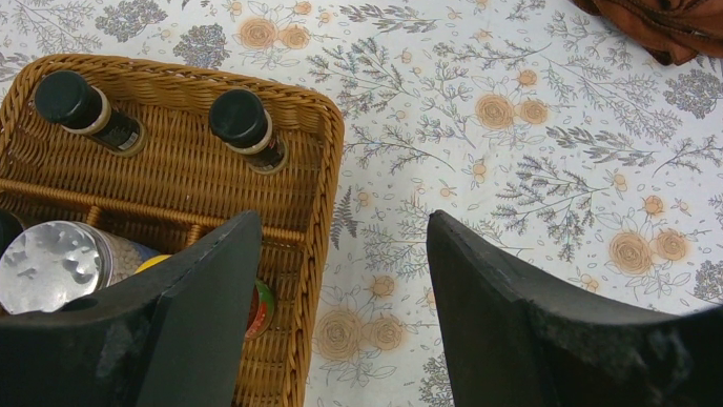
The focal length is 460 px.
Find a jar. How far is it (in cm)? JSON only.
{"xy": [71, 103], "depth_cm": 32.9}
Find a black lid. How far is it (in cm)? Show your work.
Pixel: (239, 124)
Edge pixels: (238, 89), (238, 147)
Size in the image = 147 - 89 = 58 px
Physical size ~ 4.2 cm
Distance = focal length * physical size / size in the image = 460 * 4.2 / 58 = 33.3 cm
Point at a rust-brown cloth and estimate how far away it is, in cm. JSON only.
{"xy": [694, 3], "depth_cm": 46.9}
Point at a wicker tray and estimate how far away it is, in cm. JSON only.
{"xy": [158, 196], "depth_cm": 41.7}
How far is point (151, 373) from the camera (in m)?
0.07
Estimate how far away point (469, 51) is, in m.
0.49
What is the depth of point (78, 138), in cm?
43.3
